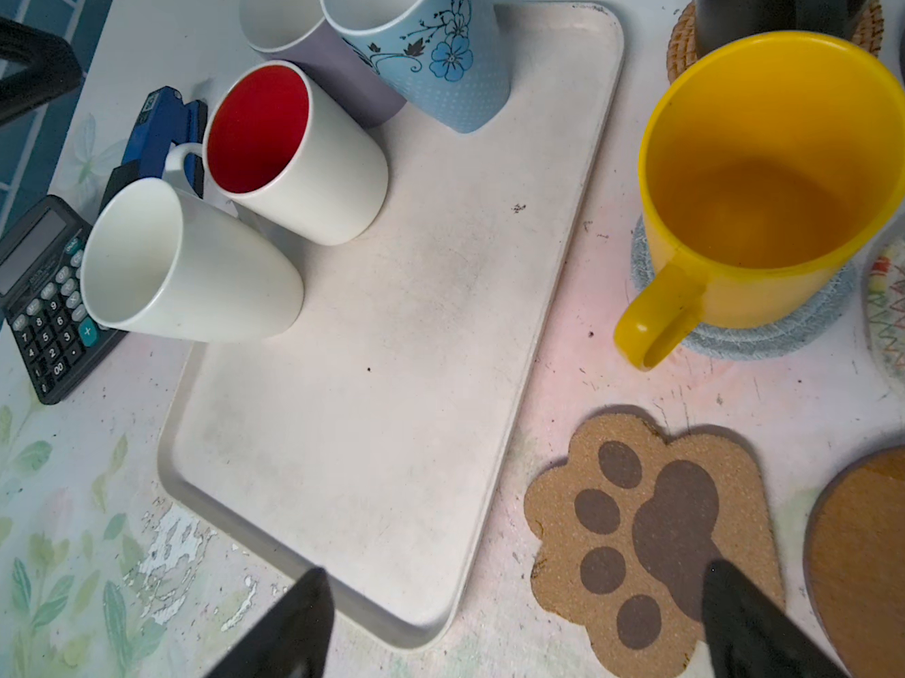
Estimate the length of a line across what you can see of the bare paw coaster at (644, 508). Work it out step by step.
True span: about 11.9 cm
Edge pixels: (533, 568), (769, 520)
Span in the image = sqrt((769 - 533)^2 + (568 - 520)^2) = 241 px
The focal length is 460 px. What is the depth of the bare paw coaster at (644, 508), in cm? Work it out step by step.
Distance = focal length * true span / span in the image = 460 * 11.9 / 241 = 22.7 cm
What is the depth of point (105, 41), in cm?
51.9
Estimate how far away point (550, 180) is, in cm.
29.3
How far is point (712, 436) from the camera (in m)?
0.230
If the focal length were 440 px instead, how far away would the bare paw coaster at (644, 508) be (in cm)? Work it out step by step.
Distance = focal length * true span / span in the image = 440 * 11.9 / 241 = 21.7 cm
